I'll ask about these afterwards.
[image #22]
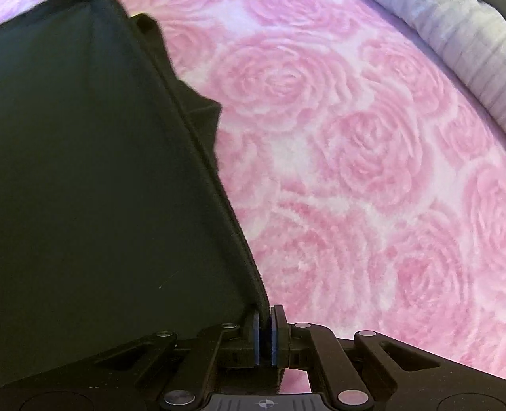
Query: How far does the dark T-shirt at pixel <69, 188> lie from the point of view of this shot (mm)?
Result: About 149 millimeters from the camera.
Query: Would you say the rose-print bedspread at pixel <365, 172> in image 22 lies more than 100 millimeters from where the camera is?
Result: yes
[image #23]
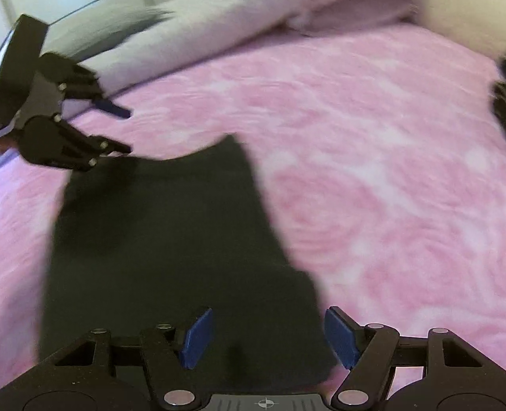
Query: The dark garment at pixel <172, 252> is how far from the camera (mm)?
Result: About 281 millimeters from the camera.
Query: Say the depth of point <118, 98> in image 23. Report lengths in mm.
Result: 592 millimeters or so.
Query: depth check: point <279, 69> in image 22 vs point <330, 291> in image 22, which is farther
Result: That's point <279, 69> in image 22.
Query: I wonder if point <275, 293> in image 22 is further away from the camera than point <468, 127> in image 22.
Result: no
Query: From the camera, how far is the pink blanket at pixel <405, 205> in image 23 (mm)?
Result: It's about 284 millimeters away.
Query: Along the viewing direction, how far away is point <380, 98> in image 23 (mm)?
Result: I'd estimate 431 millimeters.
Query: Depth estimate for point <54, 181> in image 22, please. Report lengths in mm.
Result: Maybe 149 millimeters.
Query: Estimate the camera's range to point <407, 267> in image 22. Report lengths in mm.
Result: 217 millimeters or so.
